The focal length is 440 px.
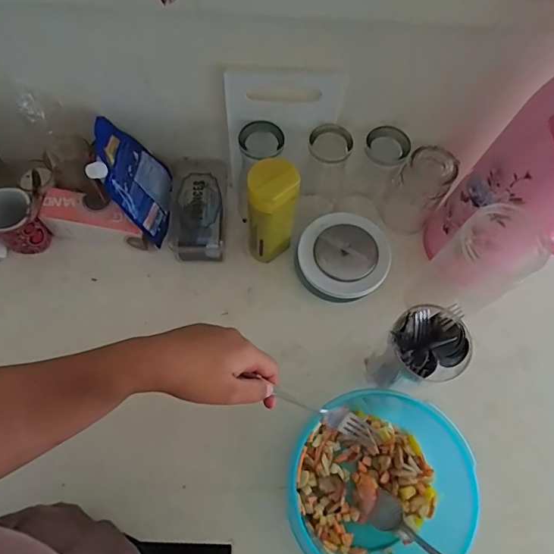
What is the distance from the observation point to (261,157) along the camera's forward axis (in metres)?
0.555

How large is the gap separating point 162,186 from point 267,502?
458 millimetres

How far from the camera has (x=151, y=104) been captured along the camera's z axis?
0.551 m

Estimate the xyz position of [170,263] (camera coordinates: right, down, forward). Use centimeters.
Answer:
(-16.2, -2.0, 66.2)

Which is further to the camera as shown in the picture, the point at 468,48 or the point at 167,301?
the point at 167,301

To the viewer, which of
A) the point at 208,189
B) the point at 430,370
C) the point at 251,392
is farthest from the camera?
the point at 208,189

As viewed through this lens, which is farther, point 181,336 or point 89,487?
point 89,487

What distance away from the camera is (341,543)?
519 mm

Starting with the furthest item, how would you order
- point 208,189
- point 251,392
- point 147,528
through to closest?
point 208,189
point 147,528
point 251,392

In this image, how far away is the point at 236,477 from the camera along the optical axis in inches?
21.91

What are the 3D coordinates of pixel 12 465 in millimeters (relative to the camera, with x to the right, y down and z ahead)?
(-226, 161, 368)

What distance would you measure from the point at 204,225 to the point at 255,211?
105 millimetres

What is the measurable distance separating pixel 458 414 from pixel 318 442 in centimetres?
19.7

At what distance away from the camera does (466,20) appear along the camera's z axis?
1.509ft

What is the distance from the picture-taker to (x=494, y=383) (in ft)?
2.076

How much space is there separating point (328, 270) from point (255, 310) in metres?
0.121

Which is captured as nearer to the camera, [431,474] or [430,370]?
[430,370]

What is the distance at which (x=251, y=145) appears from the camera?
1.843 ft

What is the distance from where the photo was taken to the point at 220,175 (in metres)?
0.641

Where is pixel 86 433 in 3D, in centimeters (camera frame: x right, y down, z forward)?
(-24.7, 20.3, 56.2)

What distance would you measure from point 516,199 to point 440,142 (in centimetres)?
16.1

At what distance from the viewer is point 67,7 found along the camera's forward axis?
427 mm

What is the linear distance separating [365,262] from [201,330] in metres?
0.310
